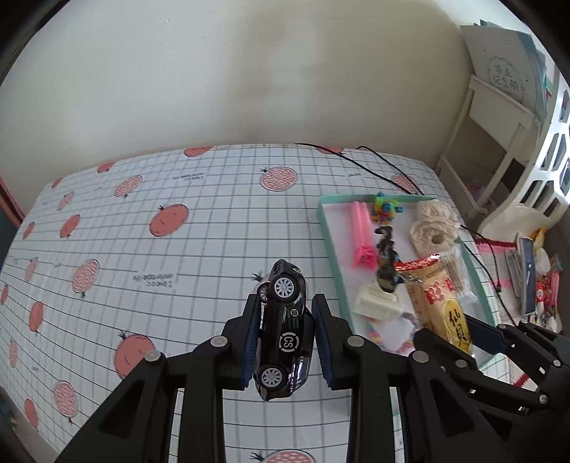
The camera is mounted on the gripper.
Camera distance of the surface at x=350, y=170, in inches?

15.8

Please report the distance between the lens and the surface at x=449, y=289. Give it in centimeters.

12.1

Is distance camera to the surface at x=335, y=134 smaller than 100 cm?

Yes.

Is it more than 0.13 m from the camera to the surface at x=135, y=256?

Yes.

